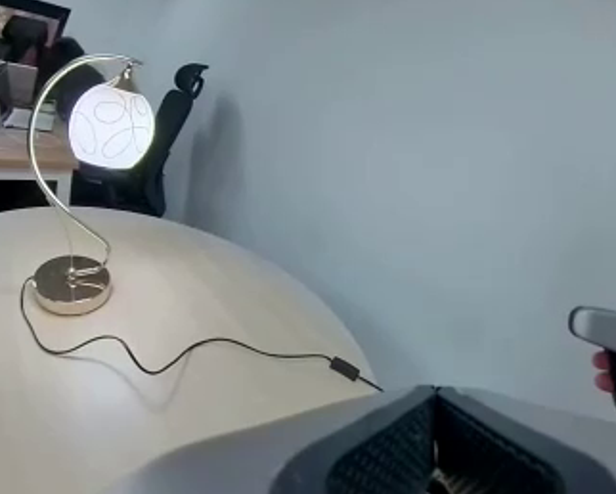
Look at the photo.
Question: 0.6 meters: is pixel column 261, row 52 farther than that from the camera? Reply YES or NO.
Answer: YES.

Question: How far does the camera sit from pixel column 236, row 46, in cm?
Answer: Its depth is about 152.7 centimeters.

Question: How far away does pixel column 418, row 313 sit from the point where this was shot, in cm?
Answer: I'd say 90.6 centimeters.

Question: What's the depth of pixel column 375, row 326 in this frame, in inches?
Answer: Depth: 40.4 inches.

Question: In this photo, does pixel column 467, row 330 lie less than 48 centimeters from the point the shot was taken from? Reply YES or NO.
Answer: NO.

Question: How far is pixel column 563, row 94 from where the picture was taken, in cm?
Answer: 54.9 centimeters or so.

